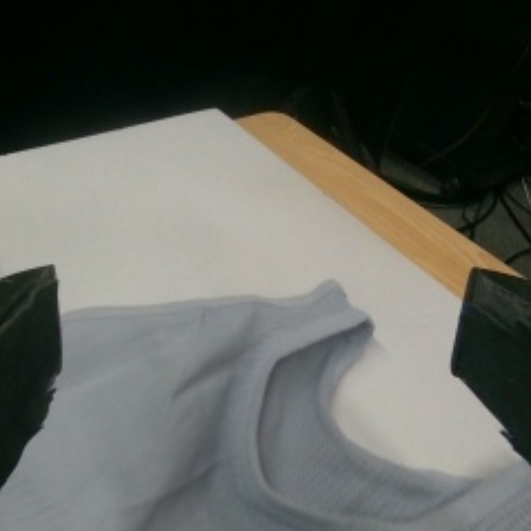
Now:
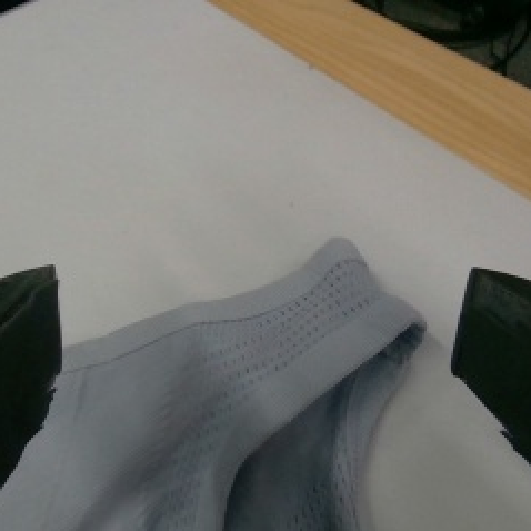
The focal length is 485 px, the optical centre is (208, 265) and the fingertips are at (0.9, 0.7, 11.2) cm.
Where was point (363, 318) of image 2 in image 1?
[336, 315]
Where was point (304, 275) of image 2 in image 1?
[309, 295]
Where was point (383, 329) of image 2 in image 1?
[347, 320]
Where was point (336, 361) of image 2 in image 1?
[314, 333]
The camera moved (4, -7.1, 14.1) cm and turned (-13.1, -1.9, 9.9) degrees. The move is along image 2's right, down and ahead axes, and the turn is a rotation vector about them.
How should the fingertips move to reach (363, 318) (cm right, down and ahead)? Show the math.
In image 1: (336, 315)
Lens distortion: small
Corrected for the turn = (336, 315) rotated by (13.1, 1.9, -9.9) degrees = (352, 179)
Shift in y = 179 - 318 = -139 px
Pixels from centre = 179 - 265 = -86 px
Depth = (focal length * move down - pixels from centre * move ahead) / shift = (485 * (-7.1) - (-86) * 14.1) / (-139) = (-3443.5 - (-1212.6)) / (-139) = -2230.9 / (-139) = 16.0 cm
Right of the camera = (x - centre x) * depth / focal length = (363 - 208) * 16.0 / 485 = 5.1 cm
Down from the camera = (y - centre y) * depth / focal length = (318 - 265) * 16.0 / 485 = 1.7 cm
From the fingertips = (right, down, depth) - fingertips = (5.1, 1.7, 16.0) - (0.9, 0.7, 11.2) = (4.2, 1.0, 4.8) cm
Would closing now pinch that exact spot? no
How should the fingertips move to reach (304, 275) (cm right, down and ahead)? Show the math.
In image 1: (309, 295)
Lens distortion: small
Corrected for the turn = (309, 295) rotated by (13.1, 1.9, -9.9) degrees = (322, 164)
Shift in y = 164 - 275 = -111 px
Pixels from centre = 164 - 265 = -101 px
Depth = (focal length * move down - pixels from centre * move ahead) / shift = (485 * (-7.1) - (-101) * 14.1) / (-111) = (-3443.5 - (-1424.1)) / (-111) = -2019.4 / (-111) = 18.2 cm
Right of the camera = (x - centre x) * depth / focal length = (304 - 208) * 18.2 / 485 = 3.6 cm
Down from the camera = (y - centre y) * depth / focal length = (275 - 265) * 18.2 / 485 = 0.4 cm
From the fingertips = (right, down, depth) - fingertips = (3.6, 0.4, 18.2) - (0.9, 0.7, 11.2) = (2.7, -0.3, 7.0) cm
Would closing now pinch that exact spot? no
